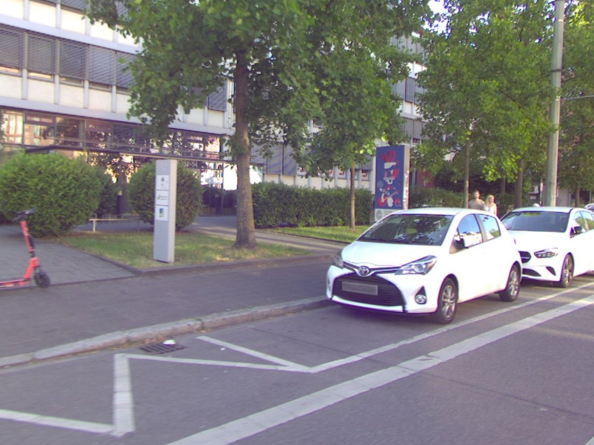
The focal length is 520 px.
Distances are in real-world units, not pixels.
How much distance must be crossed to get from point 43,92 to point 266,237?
12.8 meters

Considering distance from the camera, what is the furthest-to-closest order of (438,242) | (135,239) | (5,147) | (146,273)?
(5,147) → (135,239) → (146,273) → (438,242)

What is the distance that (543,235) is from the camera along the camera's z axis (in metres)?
11.2

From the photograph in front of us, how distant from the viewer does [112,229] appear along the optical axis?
16368 mm

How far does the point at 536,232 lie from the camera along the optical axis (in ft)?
37.2

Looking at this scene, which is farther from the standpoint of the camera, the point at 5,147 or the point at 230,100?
the point at 5,147

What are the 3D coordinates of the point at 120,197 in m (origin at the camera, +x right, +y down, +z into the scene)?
(-7.00, -0.93, 19.87)

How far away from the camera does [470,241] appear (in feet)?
25.2

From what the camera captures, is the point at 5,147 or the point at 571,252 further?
the point at 5,147

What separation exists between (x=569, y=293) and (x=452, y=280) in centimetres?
404

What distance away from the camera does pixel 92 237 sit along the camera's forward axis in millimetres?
13447

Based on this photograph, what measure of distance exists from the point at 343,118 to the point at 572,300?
16.9ft

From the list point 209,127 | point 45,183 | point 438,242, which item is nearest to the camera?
point 438,242

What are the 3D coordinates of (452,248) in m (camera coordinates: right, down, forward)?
(2.07, 0.33, 7.45)

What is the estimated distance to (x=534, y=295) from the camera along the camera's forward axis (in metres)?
9.85

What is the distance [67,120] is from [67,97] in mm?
981

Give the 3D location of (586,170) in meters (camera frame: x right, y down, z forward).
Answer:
(15.70, -2.78, 31.02)

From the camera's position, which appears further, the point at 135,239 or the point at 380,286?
the point at 135,239

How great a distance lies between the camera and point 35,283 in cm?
743

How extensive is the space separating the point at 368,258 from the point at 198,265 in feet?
13.1

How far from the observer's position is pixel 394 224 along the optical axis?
8393 mm

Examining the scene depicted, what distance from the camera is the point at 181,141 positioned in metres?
27.6

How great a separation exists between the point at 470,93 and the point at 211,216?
1241cm
